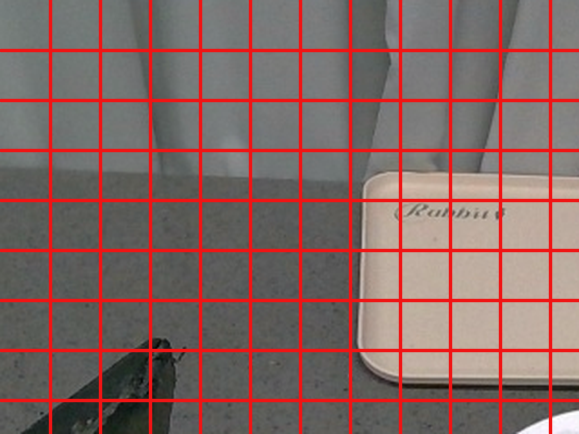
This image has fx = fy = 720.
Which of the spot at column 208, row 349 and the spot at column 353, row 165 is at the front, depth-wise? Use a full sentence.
Weighing the spot at column 208, row 349 against the spot at column 353, row 165 for camera distance, the nearer is the spot at column 208, row 349.
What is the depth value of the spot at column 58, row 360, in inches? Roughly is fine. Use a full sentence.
The estimated depth of the spot at column 58, row 360 from the camera is 20 inches.
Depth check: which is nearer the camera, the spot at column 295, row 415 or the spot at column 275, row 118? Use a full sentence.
Between the spot at column 295, row 415 and the spot at column 275, row 118, the one more in the foreground is the spot at column 295, row 415.
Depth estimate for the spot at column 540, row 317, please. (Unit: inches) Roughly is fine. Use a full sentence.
The spot at column 540, row 317 has a depth from the camera of 20 inches.
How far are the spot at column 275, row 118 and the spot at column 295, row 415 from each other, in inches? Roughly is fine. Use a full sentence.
The distance from the spot at column 275, row 118 to the spot at column 295, row 415 is 12 inches.
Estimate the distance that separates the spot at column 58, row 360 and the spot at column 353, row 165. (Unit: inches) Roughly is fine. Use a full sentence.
The 3D distance between the spot at column 58, row 360 and the spot at column 353, row 165 comes to 13 inches.
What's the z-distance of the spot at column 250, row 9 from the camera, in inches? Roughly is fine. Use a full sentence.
In this image, the depth of the spot at column 250, row 9 is roughly 24 inches.
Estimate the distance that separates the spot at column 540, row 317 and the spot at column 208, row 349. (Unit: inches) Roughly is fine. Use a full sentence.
The straight-line distance between the spot at column 540, row 317 and the spot at column 208, row 349 is 9 inches.
